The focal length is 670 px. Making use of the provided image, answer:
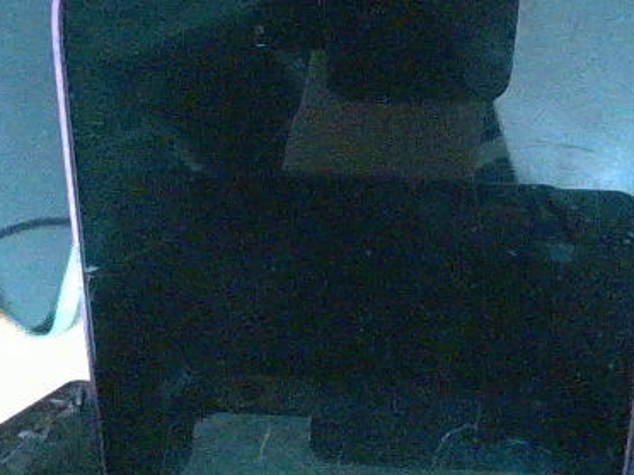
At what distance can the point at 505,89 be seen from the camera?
0.072m

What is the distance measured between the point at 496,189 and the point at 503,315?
0.049 ft

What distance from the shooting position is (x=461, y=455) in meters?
0.083

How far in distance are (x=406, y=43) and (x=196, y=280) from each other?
0.036 meters

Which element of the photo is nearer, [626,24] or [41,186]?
[626,24]

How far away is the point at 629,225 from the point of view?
0.075 meters

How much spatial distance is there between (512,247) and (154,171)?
0.042m

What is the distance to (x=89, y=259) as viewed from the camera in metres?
0.080

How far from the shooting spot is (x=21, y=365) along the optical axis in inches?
6.70

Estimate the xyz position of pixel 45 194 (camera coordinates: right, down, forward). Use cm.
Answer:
(-5.4, -0.9, 13.6)

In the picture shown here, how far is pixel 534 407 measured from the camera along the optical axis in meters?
0.081

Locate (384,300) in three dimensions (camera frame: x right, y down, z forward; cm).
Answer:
(0.8, 0.7, 7.8)

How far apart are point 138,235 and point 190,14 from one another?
26 millimetres

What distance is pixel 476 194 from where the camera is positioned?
2.95 inches

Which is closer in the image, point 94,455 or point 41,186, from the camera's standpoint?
point 94,455

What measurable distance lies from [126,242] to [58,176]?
6.2 centimetres

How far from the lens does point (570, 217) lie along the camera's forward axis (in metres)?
0.075

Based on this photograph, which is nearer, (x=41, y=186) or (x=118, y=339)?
(x=118, y=339)

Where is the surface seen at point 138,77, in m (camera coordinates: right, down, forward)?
(-0.020, -0.018, 0.074)

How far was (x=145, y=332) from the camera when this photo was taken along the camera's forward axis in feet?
0.271

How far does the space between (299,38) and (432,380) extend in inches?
1.67
